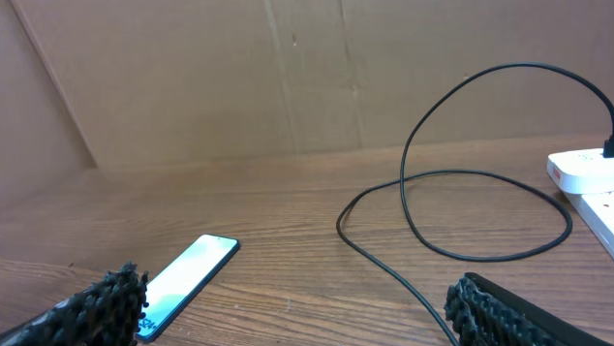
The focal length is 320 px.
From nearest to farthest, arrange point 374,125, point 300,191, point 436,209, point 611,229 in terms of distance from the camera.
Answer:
point 611,229 → point 436,209 → point 300,191 → point 374,125

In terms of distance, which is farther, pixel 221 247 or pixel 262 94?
pixel 262 94

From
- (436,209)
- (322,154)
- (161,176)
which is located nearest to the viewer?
(436,209)

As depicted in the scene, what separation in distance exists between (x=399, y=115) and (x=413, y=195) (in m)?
0.201

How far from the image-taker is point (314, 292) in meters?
0.337

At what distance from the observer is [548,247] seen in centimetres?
31.9

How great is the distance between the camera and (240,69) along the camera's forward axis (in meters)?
0.663

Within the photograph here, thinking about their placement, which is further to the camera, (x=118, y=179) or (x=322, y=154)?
(x=118, y=179)

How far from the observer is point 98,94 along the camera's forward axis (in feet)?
2.729

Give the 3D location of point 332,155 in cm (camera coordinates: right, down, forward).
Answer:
(5.3, -3.6, 64.9)

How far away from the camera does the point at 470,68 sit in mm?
527

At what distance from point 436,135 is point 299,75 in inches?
11.37

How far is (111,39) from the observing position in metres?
0.737

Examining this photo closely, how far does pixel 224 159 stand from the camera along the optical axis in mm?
776

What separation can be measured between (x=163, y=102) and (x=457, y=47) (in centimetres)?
65.5

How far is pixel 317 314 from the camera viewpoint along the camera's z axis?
0.310 meters

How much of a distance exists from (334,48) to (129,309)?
22.67 inches

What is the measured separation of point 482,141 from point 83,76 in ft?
3.155

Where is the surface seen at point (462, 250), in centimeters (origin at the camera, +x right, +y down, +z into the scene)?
(17.0, 8.5, 34.4)

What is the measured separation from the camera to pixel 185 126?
2.559 ft

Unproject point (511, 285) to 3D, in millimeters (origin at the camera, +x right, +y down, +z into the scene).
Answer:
(192, 105, 293)

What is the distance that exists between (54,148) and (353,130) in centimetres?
89.1

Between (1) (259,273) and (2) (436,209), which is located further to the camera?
(2) (436,209)
